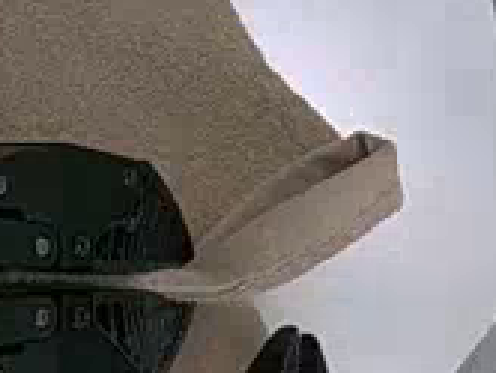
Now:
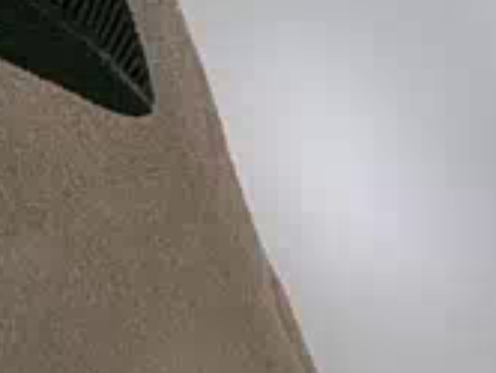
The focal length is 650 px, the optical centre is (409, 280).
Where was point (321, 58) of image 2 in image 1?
out of view
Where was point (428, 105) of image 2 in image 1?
[360, 44]
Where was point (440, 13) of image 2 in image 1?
out of view
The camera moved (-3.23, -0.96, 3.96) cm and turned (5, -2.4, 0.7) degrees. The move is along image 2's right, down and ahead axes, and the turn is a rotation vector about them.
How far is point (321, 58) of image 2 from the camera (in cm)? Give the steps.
Same point in image 1: out of view, so can't triangulate
Depth by eye ≈ 38.3 cm
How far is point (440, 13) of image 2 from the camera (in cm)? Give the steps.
Same point in image 1: out of view, so can't triangulate
Depth by eye ≈ 45.2 cm
